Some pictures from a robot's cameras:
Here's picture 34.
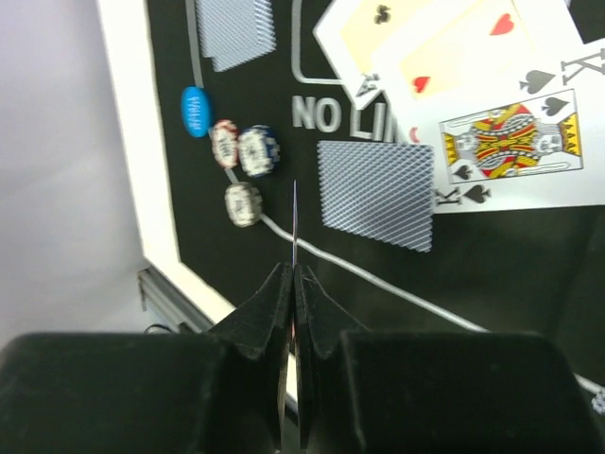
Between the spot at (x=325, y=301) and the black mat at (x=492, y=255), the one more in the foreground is the spot at (x=325, y=301).
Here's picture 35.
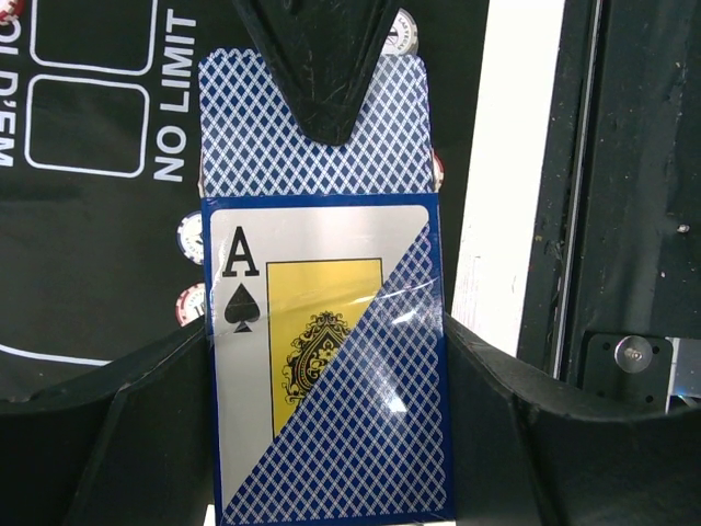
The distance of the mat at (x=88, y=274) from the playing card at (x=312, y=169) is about 0.299 metres.
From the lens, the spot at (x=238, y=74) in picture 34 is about 0.313 metres away.
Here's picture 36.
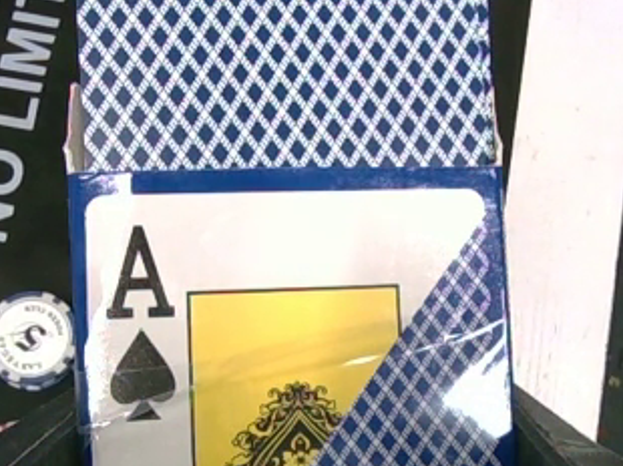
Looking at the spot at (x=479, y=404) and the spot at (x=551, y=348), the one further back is the spot at (x=551, y=348).
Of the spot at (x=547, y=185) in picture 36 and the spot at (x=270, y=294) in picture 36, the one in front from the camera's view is the spot at (x=270, y=294) in picture 36.
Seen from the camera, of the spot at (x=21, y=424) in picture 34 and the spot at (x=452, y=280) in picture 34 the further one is the spot at (x=452, y=280) in picture 34.
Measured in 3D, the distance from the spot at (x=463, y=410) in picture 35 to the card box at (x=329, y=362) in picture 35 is 0.036 metres.
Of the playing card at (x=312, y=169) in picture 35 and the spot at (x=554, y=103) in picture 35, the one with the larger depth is the spot at (x=554, y=103) in picture 35.
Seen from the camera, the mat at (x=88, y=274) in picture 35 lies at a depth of 0.341 metres.
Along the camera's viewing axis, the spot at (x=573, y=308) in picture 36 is 0.369 metres out.
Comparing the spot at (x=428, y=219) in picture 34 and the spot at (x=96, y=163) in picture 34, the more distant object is the spot at (x=96, y=163) in picture 34.
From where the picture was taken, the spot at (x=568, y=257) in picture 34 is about 0.163 metres away.
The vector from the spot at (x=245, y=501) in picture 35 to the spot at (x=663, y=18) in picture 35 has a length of 0.431 metres.
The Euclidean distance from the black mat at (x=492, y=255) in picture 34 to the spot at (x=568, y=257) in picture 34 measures 0.033 metres.
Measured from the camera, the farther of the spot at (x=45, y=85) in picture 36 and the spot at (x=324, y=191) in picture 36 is the spot at (x=45, y=85) in picture 36.
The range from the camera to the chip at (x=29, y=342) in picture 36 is 0.338 metres.
